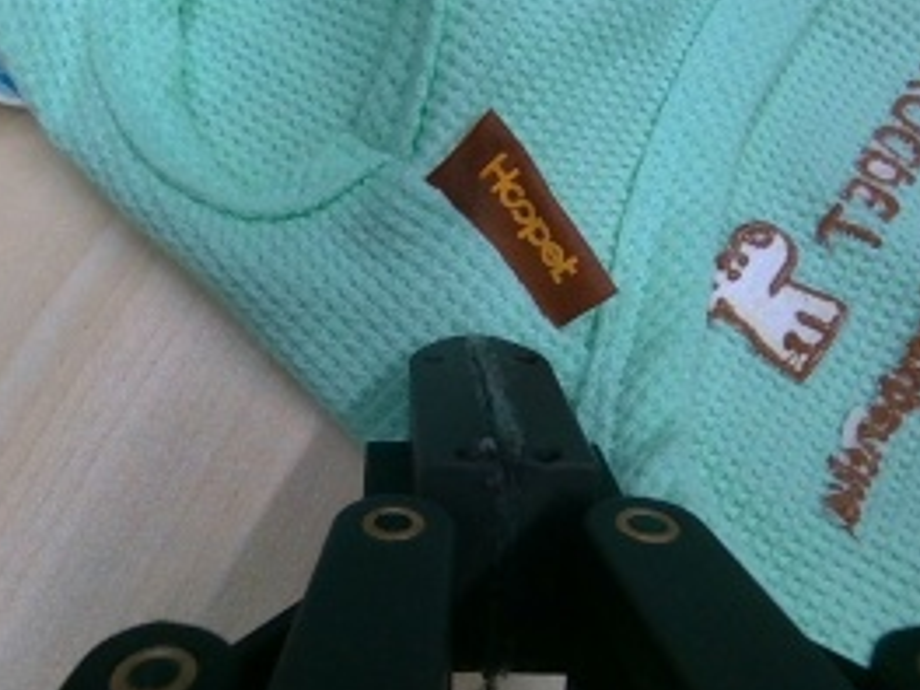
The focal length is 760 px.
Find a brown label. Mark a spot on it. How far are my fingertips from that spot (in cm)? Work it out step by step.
Where the fingertips would meet: at (470, 404), depth ≈ 11.4 cm
Brown label: at (491, 180), depth ≈ 11.0 cm
Forward = object depth - fingertip depth = 11.0 - 11.4 = -0.4 cm
Right of the fingertips ≈ 0.3 cm
Down from the fingertips ≈ -3.3 cm
Distance = sqrt(forward^2 + right^2 + down^2) = sqrt((-0.4)^2 + 0.3^2 + (-3.3)^2) = 3.3 cm
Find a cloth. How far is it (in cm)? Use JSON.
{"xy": [823, 117], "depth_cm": 13.1}
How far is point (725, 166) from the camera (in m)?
0.113
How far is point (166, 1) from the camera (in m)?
0.127
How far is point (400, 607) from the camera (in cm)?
5.8
